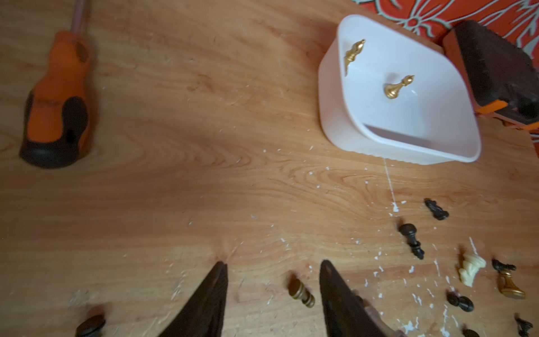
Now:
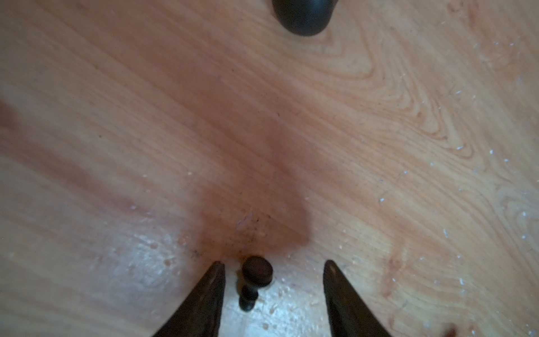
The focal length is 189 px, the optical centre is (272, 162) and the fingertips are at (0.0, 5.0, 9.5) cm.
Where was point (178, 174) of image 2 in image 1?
out of view
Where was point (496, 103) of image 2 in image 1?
[253, 122]
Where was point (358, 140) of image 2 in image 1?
[153, 197]
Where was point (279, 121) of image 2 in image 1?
[80, 219]
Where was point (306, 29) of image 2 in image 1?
[61, 165]
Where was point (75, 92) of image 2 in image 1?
out of view
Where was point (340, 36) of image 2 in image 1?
[109, 145]
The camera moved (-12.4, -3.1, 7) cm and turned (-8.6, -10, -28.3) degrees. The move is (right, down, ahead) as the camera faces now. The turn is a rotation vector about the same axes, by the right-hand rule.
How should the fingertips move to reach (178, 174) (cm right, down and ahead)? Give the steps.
In image 1: out of view, so can't triangulate
Estimated depth ≈ 8.9 cm
Right of the camera = (x − centre x) × depth ÷ focal length = (178 − 272) × 8.9 ÷ 189 = -4.4 cm
Down from the camera = (y − centre y) × depth ÷ focal length = (174 − 162) × 8.9 ÷ 189 = 0.6 cm
Offset = (right, down, depth) − fingertips = (-4.4, 0.6, 8.9) − (0.0, 5.0, 9.5) = (-4.4, -4.4, -0.6) cm
Is that point where the fingertips would close? no
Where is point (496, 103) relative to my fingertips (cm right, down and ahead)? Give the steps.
In image 1: (253, 122)
Lens distortion: small
With the camera's turn undone = (253, 122) rotated by (8.6, 10, 28.3) degrees = (314, 96)
Shift in x = 314 − 496 = -182 px
Pixels from centre = 314 − 272 = 42 px
Depth = (focal length × move right − pixels from centre × move ahead) ÷ shift = (189 × (-12.4) − 42 × 7) ÷ (-182) = (-2343.6 − 294) ÷ (-182) = -2637.6 ÷ (-182) = 14.5 cm
Right of the camera ≈ 17.2 cm
Down from the camera ≈ -4.2 cm
Offset = (right, down, depth) − fingertips = (17.2, -4.2, 14.5) − (0.0, 5.0, 9.5) = (17.2, -9.2, 5.0) cm
Is that point where the fingertips would close? no
